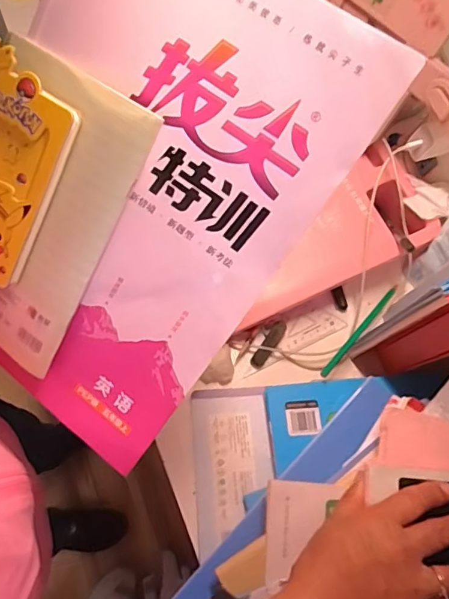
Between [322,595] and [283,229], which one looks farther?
[322,595]

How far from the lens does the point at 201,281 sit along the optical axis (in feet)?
0.951

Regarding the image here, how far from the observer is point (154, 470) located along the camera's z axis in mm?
1246

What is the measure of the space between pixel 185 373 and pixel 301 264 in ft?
0.872

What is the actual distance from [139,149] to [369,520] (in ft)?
1.037

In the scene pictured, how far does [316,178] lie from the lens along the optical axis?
25.7cm

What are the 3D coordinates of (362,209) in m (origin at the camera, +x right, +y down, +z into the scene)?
(0.154, -0.104, 0.560)

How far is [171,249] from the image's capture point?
0.951 ft

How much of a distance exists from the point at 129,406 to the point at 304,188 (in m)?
0.177

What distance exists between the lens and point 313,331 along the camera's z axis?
0.579m

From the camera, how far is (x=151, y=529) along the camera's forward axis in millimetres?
1221

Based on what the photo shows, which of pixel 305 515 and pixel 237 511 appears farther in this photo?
pixel 237 511

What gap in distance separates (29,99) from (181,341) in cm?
17.0

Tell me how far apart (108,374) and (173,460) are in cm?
23.4

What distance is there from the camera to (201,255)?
286 mm

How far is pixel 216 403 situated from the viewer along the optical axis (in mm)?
534

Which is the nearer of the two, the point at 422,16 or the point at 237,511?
the point at 422,16

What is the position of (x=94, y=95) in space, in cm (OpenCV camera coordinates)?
(-7.6, -11.8, 26.7)

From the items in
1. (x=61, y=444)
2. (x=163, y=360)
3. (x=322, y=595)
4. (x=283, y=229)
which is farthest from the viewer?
(x=61, y=444)

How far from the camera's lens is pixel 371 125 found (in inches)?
9.32

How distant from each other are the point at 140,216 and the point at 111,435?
0.147m

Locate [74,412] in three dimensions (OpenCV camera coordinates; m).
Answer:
(-0.105, 0.077, 0.323)

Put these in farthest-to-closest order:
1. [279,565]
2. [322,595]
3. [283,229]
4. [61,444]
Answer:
[61,444] > [279,565] > [322,595] > [283,229]
